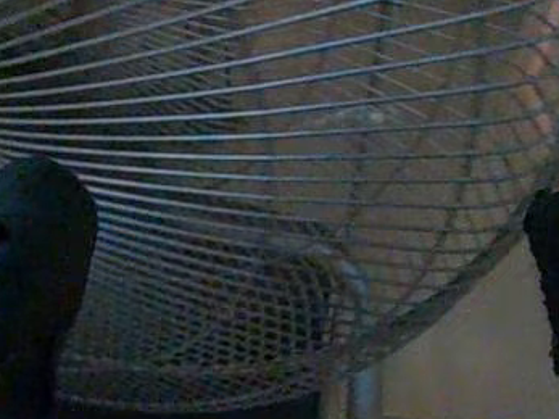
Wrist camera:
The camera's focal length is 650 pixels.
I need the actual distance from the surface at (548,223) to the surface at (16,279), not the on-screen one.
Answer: 2.8 inches.
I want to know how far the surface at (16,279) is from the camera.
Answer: 2.8 inches.
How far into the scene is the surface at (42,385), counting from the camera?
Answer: 2.9 inches.
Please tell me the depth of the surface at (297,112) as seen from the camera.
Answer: 6.5 inches.
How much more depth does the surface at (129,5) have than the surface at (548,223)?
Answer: 1.8 inches.
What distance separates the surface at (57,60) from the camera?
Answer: 6.2 inches.
